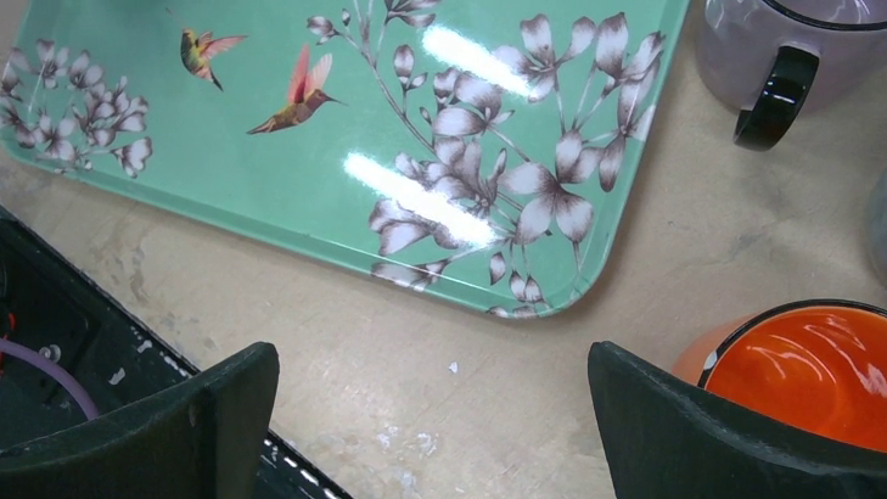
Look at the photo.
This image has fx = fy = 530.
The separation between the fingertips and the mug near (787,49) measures 181 millimetres.
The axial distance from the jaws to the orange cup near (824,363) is 48 millimetres.
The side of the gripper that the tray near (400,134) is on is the left.
